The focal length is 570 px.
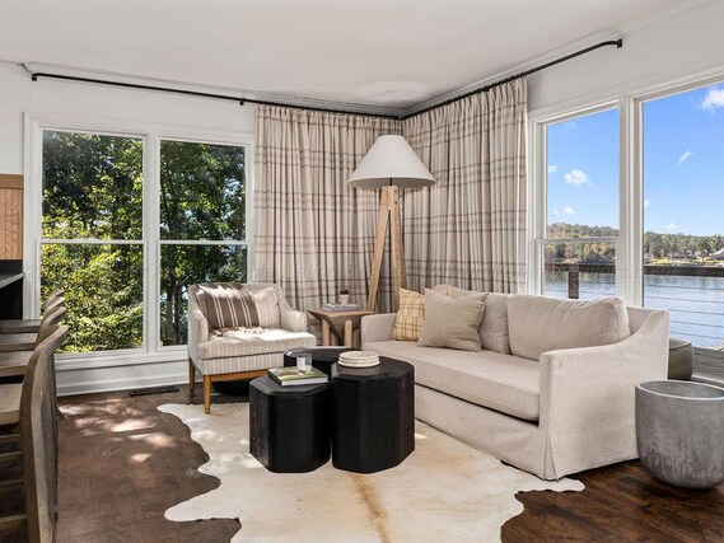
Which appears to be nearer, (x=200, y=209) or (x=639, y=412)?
(x=639, y=412)

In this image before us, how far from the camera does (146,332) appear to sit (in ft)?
15.8

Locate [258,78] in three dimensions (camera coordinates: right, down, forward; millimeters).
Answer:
(-856, -1604, 4675)

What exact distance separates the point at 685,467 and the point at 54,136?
4.84 meters

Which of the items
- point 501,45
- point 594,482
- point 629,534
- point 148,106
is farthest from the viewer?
point 148,106

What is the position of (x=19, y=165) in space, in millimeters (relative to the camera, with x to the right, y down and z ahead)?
(-2652, -818, 4312)

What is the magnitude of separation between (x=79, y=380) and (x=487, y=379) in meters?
3.28

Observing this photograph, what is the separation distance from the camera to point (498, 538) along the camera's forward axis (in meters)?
2.19

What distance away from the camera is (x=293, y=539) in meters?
2.16

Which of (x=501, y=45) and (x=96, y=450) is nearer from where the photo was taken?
(x=96, y=450)

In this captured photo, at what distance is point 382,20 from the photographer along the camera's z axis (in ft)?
11.6

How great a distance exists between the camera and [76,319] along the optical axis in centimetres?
463

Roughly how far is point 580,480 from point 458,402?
787 mm

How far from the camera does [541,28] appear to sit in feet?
12.2

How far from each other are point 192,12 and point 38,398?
2.55 metres

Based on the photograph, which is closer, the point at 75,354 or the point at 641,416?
the point at 641,416

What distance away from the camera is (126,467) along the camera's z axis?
294 centimetres

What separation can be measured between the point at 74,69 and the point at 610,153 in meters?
4.10

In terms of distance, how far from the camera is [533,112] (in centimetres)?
434

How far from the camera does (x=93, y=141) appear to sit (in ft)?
15.3

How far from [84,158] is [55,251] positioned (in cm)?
80

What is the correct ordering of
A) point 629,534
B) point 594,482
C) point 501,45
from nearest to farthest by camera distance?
point 629,534 < point 594,482 < point 501,45

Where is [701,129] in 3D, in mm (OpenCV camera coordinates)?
(2043, -858, 3474)
